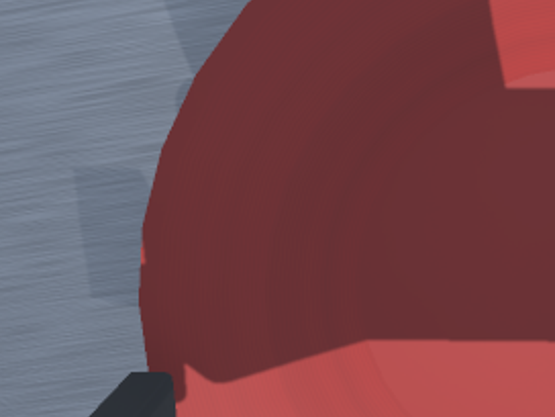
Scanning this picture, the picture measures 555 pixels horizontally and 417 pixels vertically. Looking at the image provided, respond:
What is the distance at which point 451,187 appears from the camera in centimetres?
11.8

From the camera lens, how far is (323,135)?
0.115 meters

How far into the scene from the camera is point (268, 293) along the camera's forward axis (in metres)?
0.126

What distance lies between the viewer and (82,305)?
0.505 ft

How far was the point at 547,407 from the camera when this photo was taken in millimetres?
126

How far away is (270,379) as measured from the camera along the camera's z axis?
130mm

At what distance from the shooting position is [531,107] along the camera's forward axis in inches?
4.27

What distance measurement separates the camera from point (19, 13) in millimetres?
137
